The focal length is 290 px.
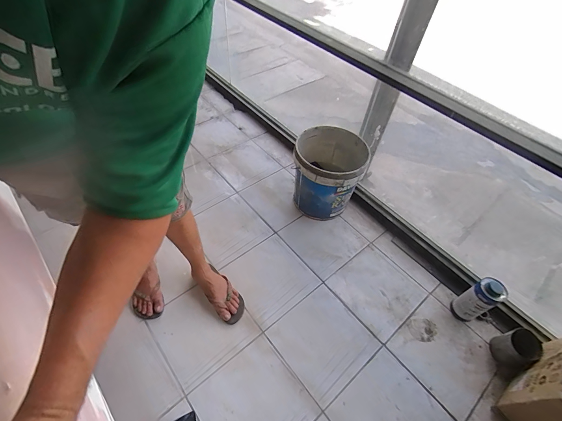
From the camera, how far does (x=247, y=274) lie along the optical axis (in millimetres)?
1184

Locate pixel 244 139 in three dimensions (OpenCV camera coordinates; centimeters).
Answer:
(-22.8, -44.1, 178.1)

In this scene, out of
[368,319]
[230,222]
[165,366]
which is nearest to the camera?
[165,366]

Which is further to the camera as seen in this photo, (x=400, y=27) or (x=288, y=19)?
(x=288, y=19)

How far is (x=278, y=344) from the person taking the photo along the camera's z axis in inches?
40.41

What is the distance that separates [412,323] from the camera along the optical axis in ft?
3.506

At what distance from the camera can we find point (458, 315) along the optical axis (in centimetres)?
107.9

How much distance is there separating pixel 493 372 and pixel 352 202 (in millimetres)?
837

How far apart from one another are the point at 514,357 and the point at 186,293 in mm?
1136

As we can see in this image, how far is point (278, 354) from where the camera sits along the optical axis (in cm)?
98.1

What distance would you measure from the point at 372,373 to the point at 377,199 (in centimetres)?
75.1

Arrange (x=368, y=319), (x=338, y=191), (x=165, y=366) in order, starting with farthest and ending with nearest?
(x=338, y=191), (x=368, y=319), (x=165, y=366)

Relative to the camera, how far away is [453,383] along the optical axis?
949 millimetres

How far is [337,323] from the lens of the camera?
106.6 cm

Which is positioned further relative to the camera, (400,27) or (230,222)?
(230,222)

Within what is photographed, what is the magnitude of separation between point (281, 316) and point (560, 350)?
860 millimetres

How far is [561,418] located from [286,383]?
720 millimetres

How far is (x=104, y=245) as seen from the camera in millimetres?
312

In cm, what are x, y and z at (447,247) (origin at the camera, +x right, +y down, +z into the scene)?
(72.5, 16.0, 124.9)

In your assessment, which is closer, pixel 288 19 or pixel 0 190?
pixel 0 190

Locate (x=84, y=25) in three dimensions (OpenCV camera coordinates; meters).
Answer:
(-0.112, -0.105, 0.163)

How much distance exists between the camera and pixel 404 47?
1.025 meters

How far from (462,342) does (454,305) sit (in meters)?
0.128
